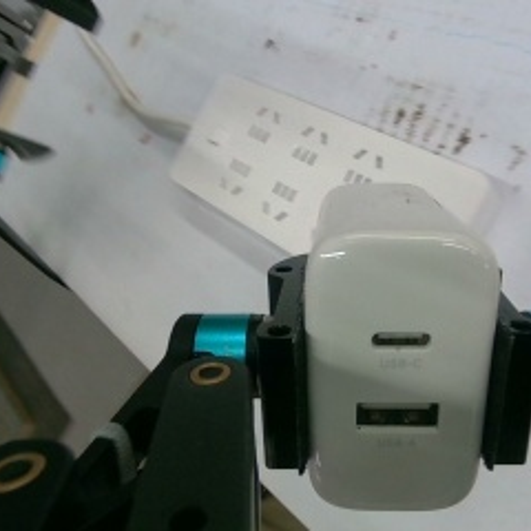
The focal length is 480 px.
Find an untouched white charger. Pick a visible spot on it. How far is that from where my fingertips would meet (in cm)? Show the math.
Where the fingertips would meet: at (367, 293), depth ≈ 11.2 cm
Untouched white charger: at (403, 271), depth ≈ 7.6 cm
Forward = object depth - fingertip depth = 7.6 - 11.2 = -3.6 cm
Right of the fingertips ≈ 0.3 cm
Down from the fingertips ≈ -0.6 cm
Straight-line distance = sqrt(forward^2 + right^2 + down^2) = sqrt((-3.6)^2 + 0.3^2 + (-0.6)^2) = 3.7 cm
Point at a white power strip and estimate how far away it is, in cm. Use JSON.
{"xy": [273, 149], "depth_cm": 30.7}
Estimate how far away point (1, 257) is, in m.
1.823
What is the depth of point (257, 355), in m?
0.080
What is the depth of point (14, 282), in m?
1.746
